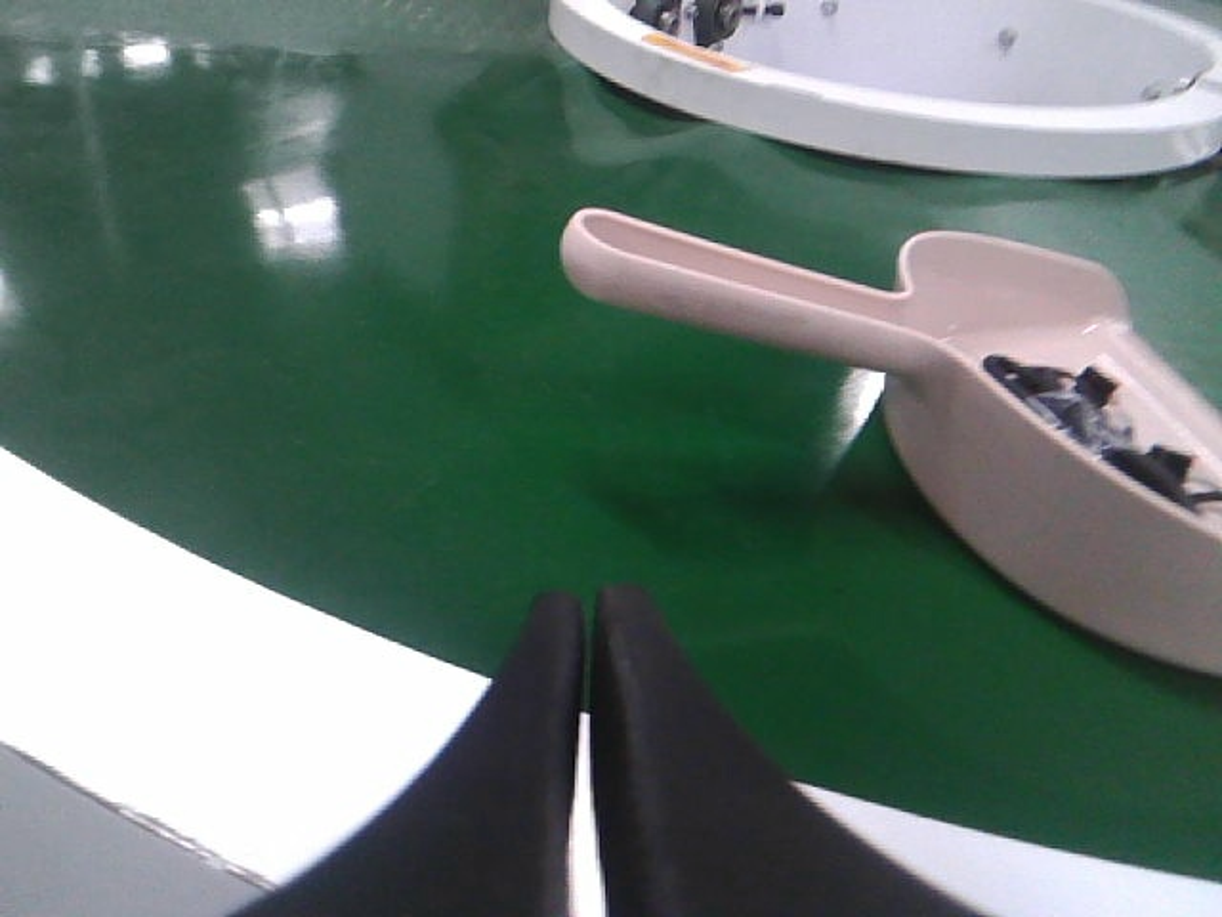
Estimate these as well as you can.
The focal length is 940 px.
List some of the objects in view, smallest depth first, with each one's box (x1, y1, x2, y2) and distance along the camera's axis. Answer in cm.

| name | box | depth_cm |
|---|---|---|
| pink plastic scoop | [561, 210, 1222, 674] | 26.2 |
| black plastic part | [1102, 449, 1193, 508] | 31.6 |
| black plastic part | [983, 355, 1073, 399] | 35.6 |
| black plastic part | [1075, 367, 1119, 409] | 38.4 |

